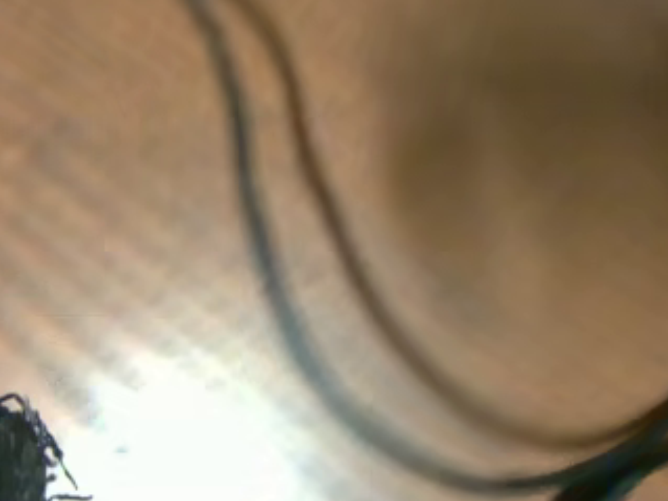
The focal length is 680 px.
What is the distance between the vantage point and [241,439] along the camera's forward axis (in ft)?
0.674

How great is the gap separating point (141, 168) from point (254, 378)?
71 millimetres

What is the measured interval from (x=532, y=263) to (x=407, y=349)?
44 millimetres

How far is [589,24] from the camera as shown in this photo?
0.185 metres

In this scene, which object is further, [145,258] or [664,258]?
[145,258]

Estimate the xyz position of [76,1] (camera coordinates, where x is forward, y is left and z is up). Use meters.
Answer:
(0.205, 0.077, 0.075)

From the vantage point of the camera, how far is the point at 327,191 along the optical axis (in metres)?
0.198

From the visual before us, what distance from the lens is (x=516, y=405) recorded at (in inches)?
7.63

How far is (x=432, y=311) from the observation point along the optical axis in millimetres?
195

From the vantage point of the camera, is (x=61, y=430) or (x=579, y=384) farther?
(x=61, y=430)

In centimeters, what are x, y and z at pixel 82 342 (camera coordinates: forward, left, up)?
(21.1, 7.6, -2.8)

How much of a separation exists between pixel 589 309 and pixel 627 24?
8.1 centimetres

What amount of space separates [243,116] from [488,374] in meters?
0.103

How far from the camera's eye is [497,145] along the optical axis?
0.624 feet

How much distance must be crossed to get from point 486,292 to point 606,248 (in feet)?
0.117

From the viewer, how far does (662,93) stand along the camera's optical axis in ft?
0.600

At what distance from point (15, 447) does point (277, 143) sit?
0.409 feet

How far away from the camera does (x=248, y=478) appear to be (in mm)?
206

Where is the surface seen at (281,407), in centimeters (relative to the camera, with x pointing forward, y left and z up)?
(20.3, 1.5, -4.6)

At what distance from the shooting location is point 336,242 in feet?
0.650
